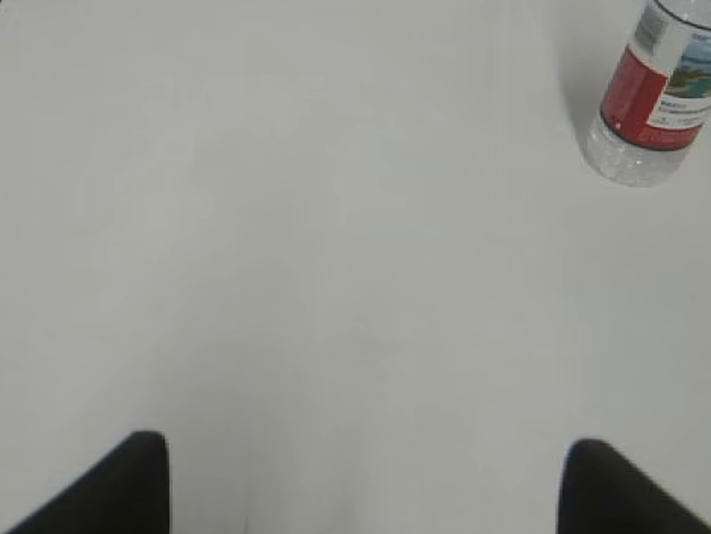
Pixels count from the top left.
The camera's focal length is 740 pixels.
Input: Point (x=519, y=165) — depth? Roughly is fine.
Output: approximately 20 in
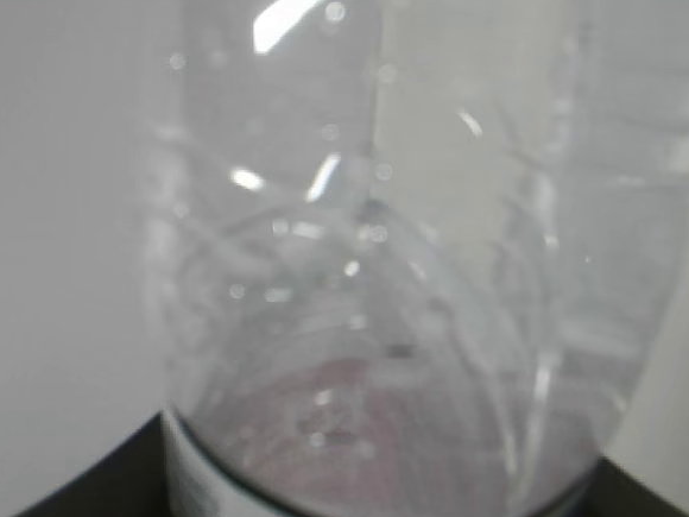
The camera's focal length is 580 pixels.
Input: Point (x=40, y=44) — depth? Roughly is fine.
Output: approximately 13 in
